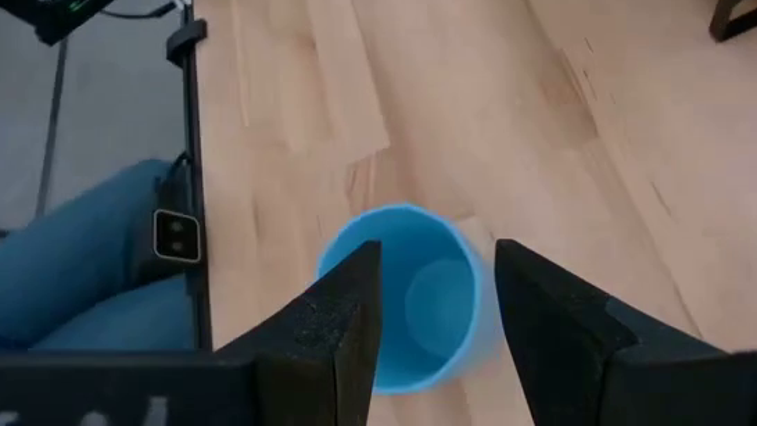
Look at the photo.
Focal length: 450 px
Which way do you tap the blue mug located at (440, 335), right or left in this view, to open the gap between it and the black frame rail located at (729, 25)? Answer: left
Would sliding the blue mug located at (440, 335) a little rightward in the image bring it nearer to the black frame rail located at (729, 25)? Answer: yes
